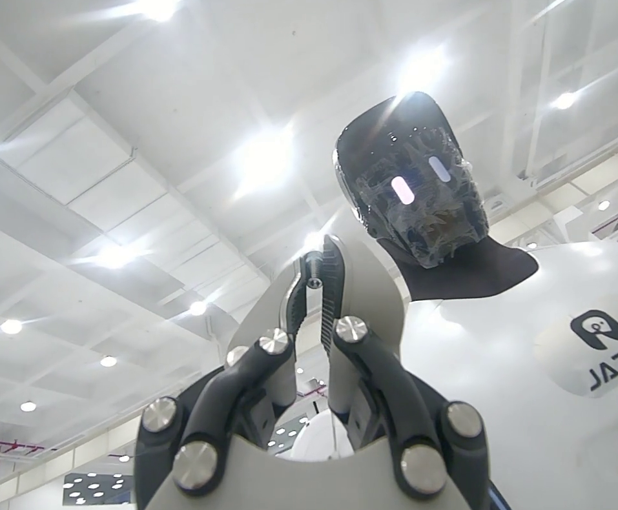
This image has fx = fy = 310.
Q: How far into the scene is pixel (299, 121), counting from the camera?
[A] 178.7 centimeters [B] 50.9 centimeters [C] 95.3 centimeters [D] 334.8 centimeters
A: D
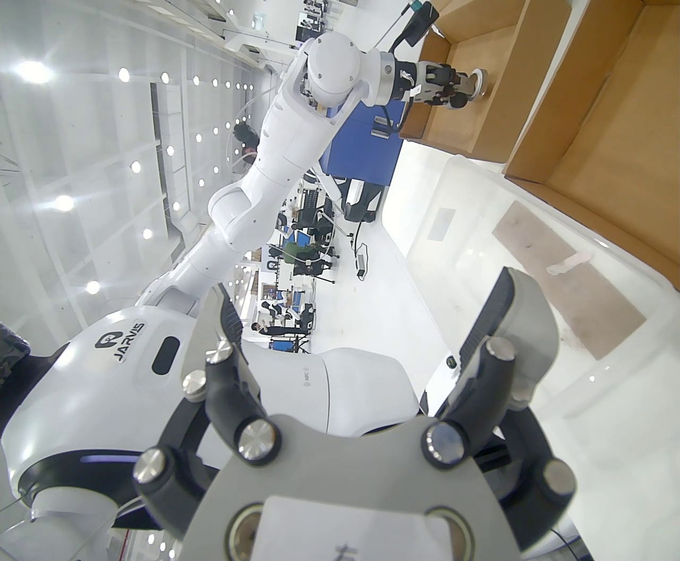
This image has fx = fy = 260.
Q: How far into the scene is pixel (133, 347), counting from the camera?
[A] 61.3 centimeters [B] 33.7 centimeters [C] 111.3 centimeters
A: B
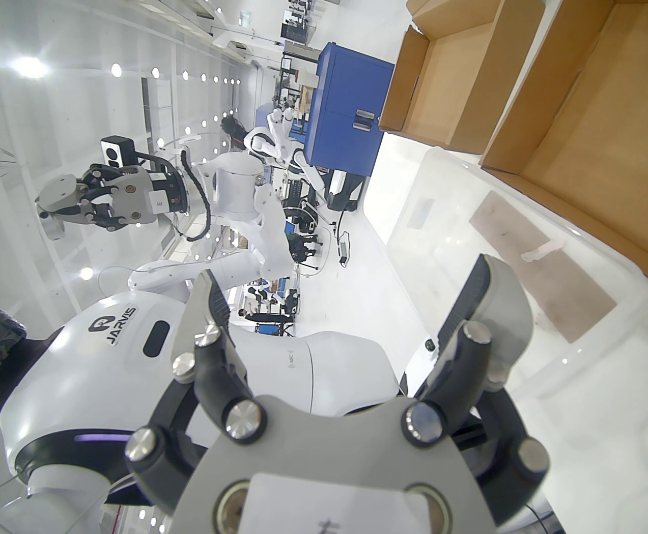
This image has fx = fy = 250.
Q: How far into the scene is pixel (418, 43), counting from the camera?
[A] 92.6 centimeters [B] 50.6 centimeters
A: B
